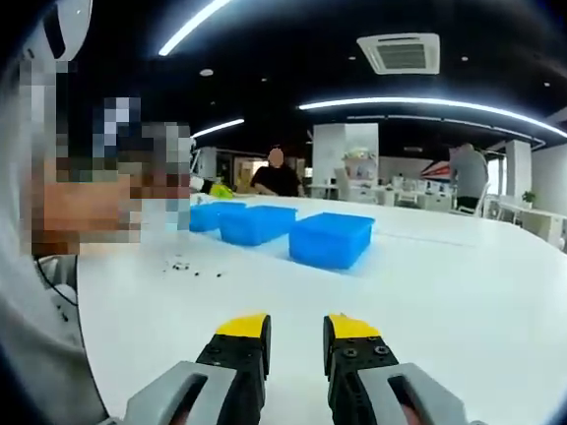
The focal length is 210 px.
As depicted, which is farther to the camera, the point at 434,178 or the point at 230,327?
the point at 434,178

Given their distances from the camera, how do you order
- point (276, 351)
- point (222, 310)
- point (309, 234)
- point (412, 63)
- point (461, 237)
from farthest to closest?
point (412, 63), point (461, 237), point (309, 234), point (222, 310), point (276, 351)

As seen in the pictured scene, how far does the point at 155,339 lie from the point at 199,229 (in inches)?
15.36

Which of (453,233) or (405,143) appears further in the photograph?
(405,143)

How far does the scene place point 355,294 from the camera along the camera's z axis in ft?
0.727

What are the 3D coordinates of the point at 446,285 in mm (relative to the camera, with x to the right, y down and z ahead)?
(224, 101, 209)

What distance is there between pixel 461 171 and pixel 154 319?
11.337ft

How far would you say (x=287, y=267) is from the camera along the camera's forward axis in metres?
0.308

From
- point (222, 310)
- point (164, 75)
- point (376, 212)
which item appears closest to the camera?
point (222, 310)

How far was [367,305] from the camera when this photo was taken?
0.649 feet

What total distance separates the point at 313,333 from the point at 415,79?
3.516 metres

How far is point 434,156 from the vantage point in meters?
3.986

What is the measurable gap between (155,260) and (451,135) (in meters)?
5.931

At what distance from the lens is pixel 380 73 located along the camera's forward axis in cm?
215.9

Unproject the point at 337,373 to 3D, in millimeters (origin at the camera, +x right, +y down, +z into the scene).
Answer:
(20, 62, 60)

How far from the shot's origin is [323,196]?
462.3 cm

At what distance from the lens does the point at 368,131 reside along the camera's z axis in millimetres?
3768

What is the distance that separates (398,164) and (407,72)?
2845mm

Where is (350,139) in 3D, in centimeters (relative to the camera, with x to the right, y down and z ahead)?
(138.0, -153.6, 396.2)

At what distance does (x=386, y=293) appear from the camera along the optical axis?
21.7cm

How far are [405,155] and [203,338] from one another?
5392mm

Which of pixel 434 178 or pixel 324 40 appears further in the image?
pixel 434 178

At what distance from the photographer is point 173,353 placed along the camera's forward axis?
0.405 feet
